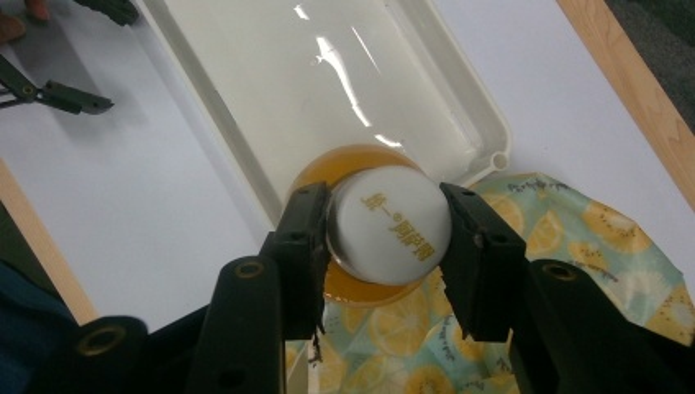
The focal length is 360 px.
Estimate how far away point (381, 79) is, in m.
0.316
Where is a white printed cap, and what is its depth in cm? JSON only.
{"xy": [390, 224], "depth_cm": 9.2}
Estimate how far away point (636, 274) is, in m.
0.240
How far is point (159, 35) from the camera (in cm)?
26.1
